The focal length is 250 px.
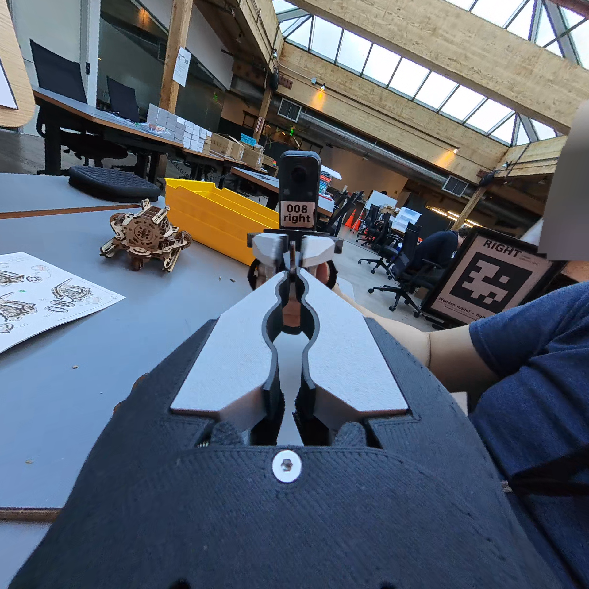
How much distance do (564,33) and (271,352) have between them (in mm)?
6968

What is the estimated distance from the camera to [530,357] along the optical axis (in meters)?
0.311

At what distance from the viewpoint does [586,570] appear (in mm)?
167

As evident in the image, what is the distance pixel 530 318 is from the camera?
1.063 feet

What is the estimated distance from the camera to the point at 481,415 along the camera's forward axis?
0.295 m

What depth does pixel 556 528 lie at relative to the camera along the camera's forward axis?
18.9 cm

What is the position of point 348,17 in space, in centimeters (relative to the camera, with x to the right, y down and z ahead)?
(69.2, -358.5, 319.7)

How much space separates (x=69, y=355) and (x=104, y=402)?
0.208 feet

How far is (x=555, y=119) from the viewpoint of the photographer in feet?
10.743

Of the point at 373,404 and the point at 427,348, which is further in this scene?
the point at 427,348

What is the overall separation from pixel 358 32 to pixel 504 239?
4269mm

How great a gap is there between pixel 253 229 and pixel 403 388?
19.04 inches

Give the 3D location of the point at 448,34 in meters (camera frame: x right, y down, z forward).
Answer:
(1.964, -3.322, 3.162)

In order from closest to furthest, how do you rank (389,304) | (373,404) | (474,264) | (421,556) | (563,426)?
(421,556) → (373,404) → (563,426) → (474,264) → (389,304)

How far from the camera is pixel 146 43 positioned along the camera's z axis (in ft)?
14.611

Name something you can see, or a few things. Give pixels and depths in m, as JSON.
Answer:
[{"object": "assembled wooden model", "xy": [145, 236], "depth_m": 0.367}, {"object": "instruction sheet", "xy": [41, 296], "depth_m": 0.260}, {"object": "grey table", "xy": [133, 344], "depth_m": 0.260}]

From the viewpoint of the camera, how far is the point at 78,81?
2.254 m

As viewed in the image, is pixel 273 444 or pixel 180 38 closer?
pixel 273 444
